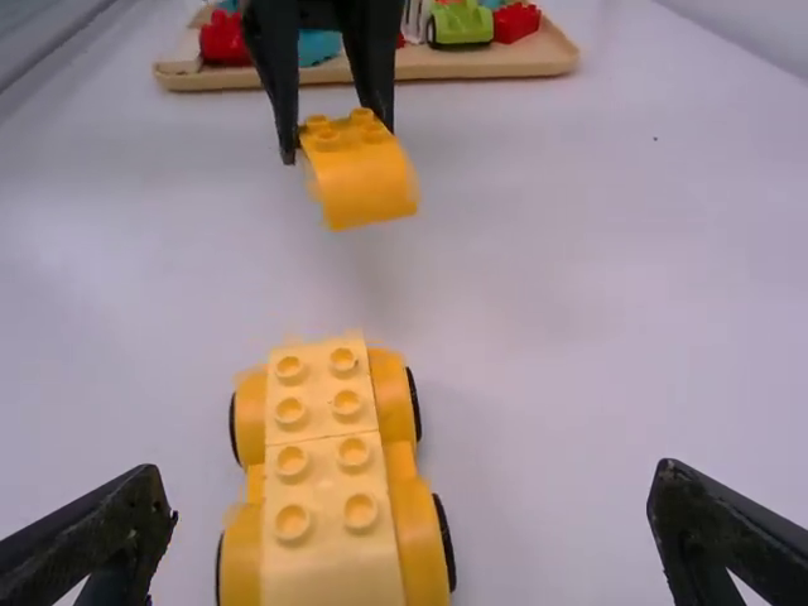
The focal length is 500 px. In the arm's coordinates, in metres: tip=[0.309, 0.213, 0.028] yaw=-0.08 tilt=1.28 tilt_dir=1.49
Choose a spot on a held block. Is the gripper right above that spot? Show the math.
Held block: pixel (360, 177)
Going straight down, the gripper lands at: (409, 560)
Gap right in the picture ≈ -0.016 m
Gap up in the picture ≈ 0.105 m
Picture right, in the arm's axes = (cos(yaw), sin(yaw)) = (cos(-0.08), sin(-0.08)) = (0.997, -0.080)
Picture up, in the arm's axes = (-sin(yaw), cos(yaw)) = (0.080, 0.997)
Move = gap right · picture right + gap up · picture up = -0.016 · (0.997, -0.080) + 0.105 · (0.080, 0.997) = (-0.008, 0.106) m
Target = tip + move = (0.309, 0.213) + (-0.008, 0.106) = (0.301, 0.319) m
Length of the move = √((-0.008)² + 0.106²) = 0.106 m
Lined up (within 0.02 m)? 0.106 ≥ 0.02, so no
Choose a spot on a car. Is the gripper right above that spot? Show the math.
Car: pixel (332, 480)
Going straight down, the gripper lands at: (409, 560)
Gap right in the picture ≈ -0.020 m
Gap up in the picture ≈ 0.017 m
Picture right, in the arm's axes = (cos(yaw), sin(yaw)) = (cos(-0.08), sin(-0.08)) = (0.997, -0.080)
Picture up, in the arm's axes = (-sin(yaw), cos(yaw)) = (0.080, 0.997)
Move = gap right · picture right + gap up · picture up = -0.020 · (0.997, -0.080) + 0.017 · (0.080, 0.997) = (-0.019, 0.019) m
Target = tip + move = (0.309, 0.213) + (-0.019, 0.019) = (0.290, 0.232) m
Length of the move = √((-0.019)² + 0.019²) = 0.027 m
Lined up (within 0.02 m)? 0.027 ≥ 0.02, so no
